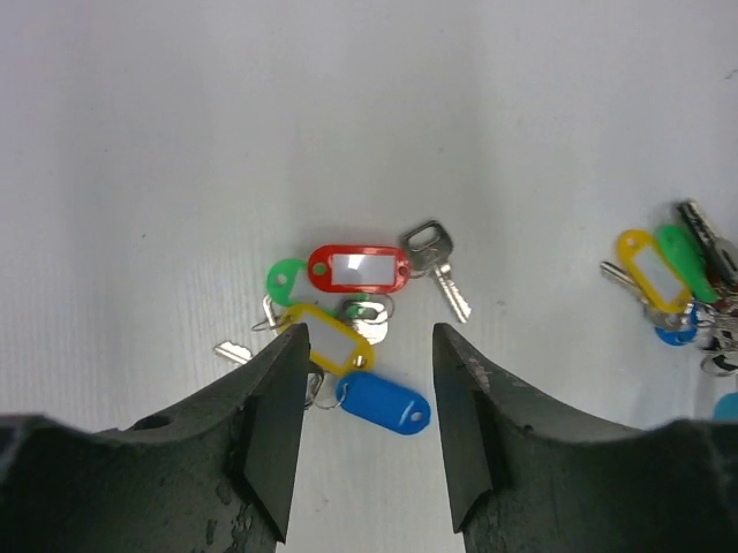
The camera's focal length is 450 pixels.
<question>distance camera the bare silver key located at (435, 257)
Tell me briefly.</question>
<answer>Its depth is about 0.219 m.</answer>
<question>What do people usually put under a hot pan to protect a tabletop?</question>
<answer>A trivet or heatproof mat</answer>
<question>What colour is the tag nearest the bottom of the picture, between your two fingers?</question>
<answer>That tag is blue.</answer>
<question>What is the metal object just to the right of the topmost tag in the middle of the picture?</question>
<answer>It is a silver key.</answer>
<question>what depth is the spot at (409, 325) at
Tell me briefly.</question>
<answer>It's about 0.219 m away.</answer>
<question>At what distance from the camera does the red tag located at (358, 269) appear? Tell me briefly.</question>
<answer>Depth: 0.208 m.</answer>
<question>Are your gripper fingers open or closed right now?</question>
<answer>My gripper fingers are open, with a gap between them.</answer>
